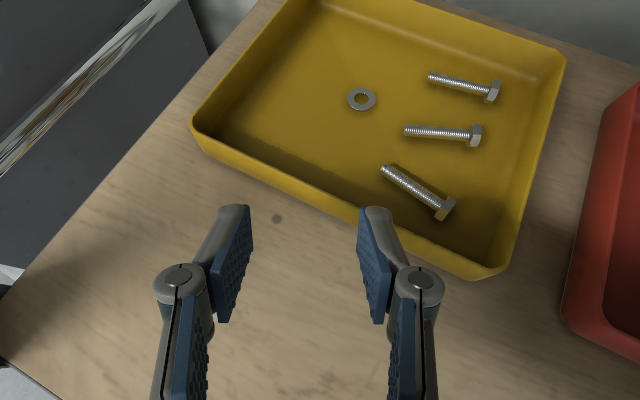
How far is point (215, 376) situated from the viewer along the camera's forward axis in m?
0.197

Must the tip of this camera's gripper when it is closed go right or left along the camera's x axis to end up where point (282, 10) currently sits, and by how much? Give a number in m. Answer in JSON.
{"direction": "left", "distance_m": 0.025}

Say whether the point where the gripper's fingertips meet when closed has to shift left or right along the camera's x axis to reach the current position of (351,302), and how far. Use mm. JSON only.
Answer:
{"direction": "right", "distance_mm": 28}

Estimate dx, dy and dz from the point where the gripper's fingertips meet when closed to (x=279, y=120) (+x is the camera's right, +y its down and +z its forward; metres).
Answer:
(-0.027, -0.085, 0.132)

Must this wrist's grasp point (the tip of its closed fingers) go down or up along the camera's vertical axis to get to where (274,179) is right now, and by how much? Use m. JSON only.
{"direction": "up", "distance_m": 0.033}

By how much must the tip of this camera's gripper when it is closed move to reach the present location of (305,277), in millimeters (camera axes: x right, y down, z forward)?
(-3, 34, 86)

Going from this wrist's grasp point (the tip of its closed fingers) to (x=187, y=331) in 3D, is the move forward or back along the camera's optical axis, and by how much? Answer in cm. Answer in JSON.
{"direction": "back", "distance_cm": 5.3}

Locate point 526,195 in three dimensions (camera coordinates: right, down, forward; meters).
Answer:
(0.133, -0.003, 0.208)

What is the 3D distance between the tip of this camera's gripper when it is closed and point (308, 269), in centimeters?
9.3

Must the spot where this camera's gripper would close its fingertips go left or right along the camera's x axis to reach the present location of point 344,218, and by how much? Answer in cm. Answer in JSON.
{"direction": "right", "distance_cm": 2.4}

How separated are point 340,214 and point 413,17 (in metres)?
0.198

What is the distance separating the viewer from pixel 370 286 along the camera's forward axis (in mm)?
120

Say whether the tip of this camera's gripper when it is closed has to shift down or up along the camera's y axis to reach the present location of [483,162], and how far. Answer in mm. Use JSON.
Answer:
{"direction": "up", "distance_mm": 49}

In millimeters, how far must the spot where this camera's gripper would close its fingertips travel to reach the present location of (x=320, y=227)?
100

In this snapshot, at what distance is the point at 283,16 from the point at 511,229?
24.6 centimetres

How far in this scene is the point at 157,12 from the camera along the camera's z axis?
404mm

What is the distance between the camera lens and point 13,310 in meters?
0.211

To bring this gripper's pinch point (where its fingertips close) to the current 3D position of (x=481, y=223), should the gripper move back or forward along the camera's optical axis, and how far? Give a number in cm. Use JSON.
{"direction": "forward", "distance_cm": 9.9}

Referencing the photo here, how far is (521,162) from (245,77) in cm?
22.6

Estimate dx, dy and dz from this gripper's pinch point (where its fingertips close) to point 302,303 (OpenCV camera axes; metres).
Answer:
(-0.005, 0.050, 0.079)
